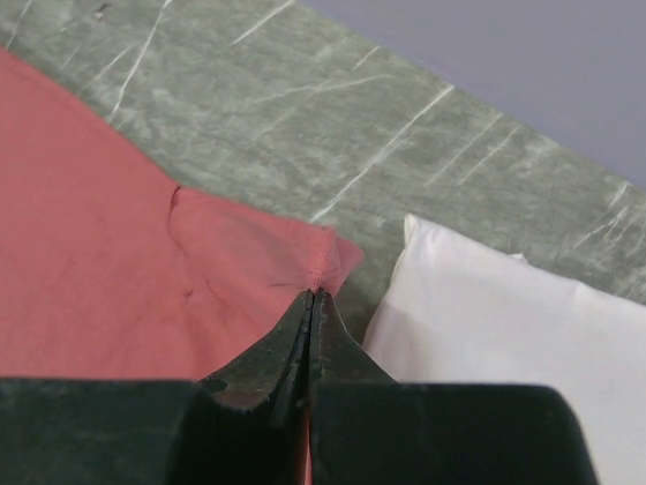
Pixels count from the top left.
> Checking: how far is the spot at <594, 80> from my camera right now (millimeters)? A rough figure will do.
298
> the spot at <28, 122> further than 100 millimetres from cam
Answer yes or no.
Yes
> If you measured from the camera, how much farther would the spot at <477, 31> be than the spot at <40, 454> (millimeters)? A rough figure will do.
285
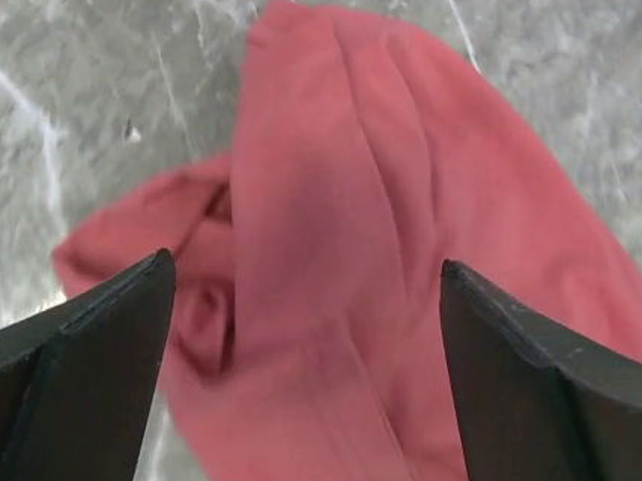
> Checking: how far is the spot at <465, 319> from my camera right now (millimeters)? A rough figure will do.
121
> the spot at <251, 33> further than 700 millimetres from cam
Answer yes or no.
No
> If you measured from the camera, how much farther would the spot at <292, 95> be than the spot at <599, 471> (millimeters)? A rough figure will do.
209
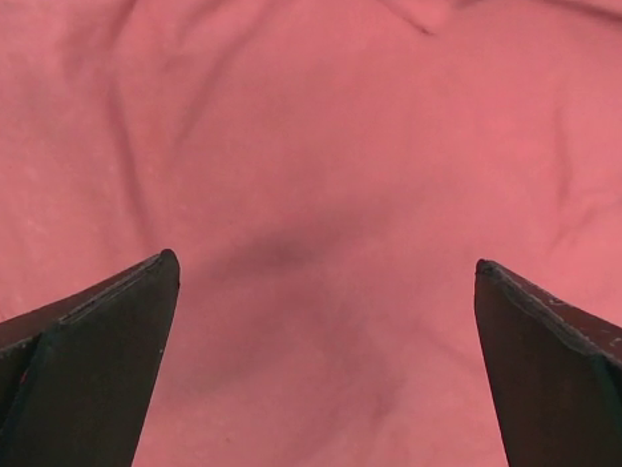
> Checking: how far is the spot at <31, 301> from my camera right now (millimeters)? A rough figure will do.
256
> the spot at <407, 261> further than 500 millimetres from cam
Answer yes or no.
No
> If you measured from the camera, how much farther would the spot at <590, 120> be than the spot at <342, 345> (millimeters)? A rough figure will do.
59
